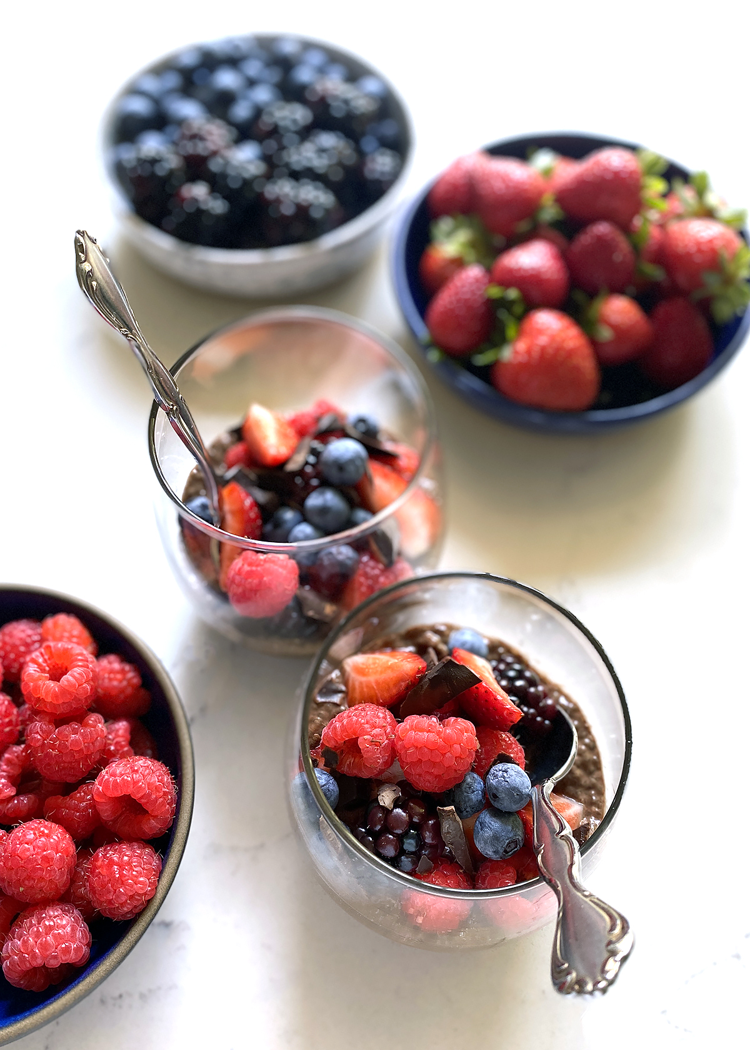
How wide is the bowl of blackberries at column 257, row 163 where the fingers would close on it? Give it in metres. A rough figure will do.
0.12 metres

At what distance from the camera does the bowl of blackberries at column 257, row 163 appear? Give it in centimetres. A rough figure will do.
52 centimetres

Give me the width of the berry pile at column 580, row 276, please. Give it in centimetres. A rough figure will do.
12 centimetres

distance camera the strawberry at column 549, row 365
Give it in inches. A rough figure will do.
18 inches

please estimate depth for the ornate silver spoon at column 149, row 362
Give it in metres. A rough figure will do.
0.38 metres

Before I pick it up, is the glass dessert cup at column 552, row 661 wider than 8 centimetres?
Yes

